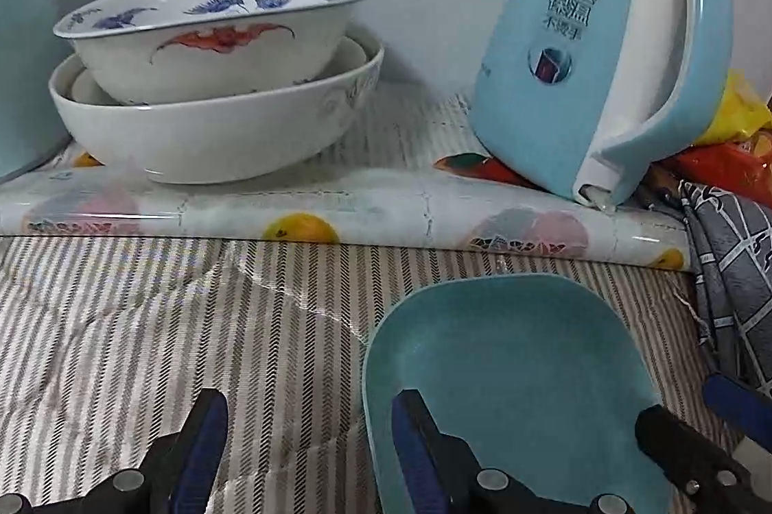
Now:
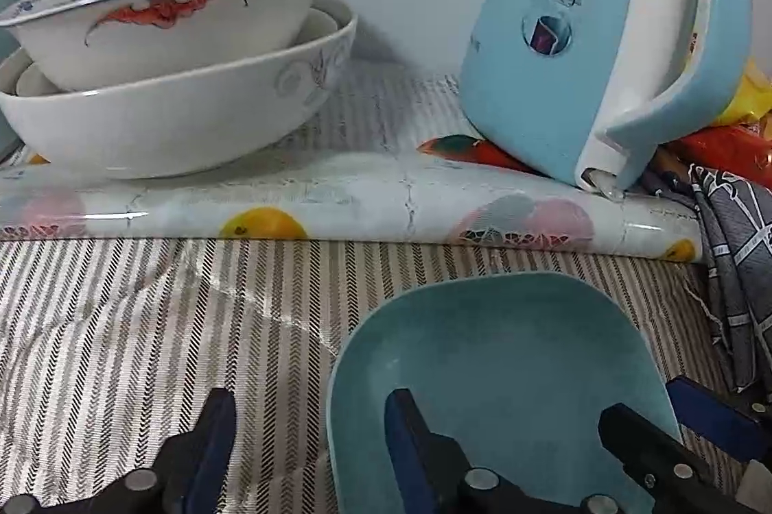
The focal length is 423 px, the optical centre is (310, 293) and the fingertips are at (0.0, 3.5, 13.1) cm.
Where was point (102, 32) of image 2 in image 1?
[167, 53]
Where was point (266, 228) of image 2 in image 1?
[304, 232]
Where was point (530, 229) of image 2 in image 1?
[531, 238]
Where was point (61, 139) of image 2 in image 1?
[118, 146]
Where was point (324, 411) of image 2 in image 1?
[355, 390]
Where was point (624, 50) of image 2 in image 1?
[617, 79]
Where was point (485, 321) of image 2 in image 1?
[493, 319]
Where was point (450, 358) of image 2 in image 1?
[462, 346]
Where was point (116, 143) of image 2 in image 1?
[170, 153]
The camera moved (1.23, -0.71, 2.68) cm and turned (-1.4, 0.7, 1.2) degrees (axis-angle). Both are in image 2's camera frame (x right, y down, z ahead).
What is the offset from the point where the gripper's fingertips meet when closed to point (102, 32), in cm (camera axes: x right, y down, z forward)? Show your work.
Same point in image 1: (167, 53)
Lens distortion: too large to triangulate
Depth by eye ~ 12.0 cm
Right of the camera ~ -7.7 cm
Down from the camera ~ -9.6 cm
From the fingertips = (right, down, depth) - fingertips = (-7.7, -9.6, 12.0) - (0.0, 3.5, 13.1) = (-7.7, -13.1, -1.1) cm
Would closing now pinch that exact spot? no
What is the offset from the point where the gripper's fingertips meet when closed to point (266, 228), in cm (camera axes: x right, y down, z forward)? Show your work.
Same point in image 1: (304, 232)
Lens distortion: small
Corrected for the turn = (304, 232) rotated by (1.4, -0.7, -1.2) degrees = (297, 222)
Shift in x = 297 - 266 = 31 px
Pixels from centre = 297 - 310 = -13 px
Depth = (focal length * move right - pixels from centre * move ahead) / shift = (423 * 1.23 - (-13) * 2.68) / 31 = (520.29 - (-34.84)) / 31 = 555.13 / 31 = 17.9 cm
Right of the camera = (x - centre x) * depth / focal length = (266 - 310) * 17.9 / 423 = -1.9 cm
Down from the camera = (y - centre y) * depth / focal length = (228 - 293) * 17.9 / 423 = -2.8 cm
From the fingertips = (right, down, depth) - fingertips = (-1.9, -2.8, 17.9) - (0.0, 3.5, 13.1) = (-1.9, -6.3, 4.8) cm
Would closing now pinch that exact spot? no
